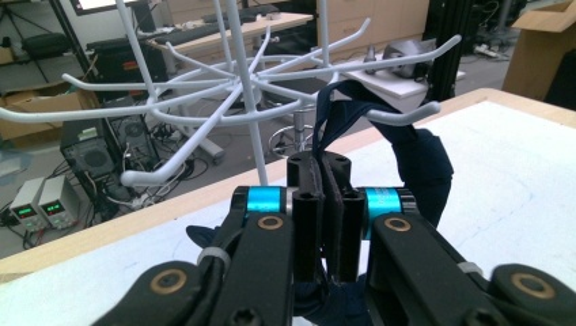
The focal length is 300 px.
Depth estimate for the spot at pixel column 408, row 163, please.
around 12 centimetres
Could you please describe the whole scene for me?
A black robotic gripper with bright blue parts reaches over a white-topped table towards a dark blue fabric item and a pale grey rack with many arms. Behind the table is a cluttered workspace with desks, cardboard boxes and electronic equipment on the floor.
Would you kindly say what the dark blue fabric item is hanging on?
The dark blue fabric is looped over one of the rack's arms.
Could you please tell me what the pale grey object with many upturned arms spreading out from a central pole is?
A hanging rack
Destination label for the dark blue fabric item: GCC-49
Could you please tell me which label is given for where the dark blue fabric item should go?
The dark blue fabric item should go to GCC-49.
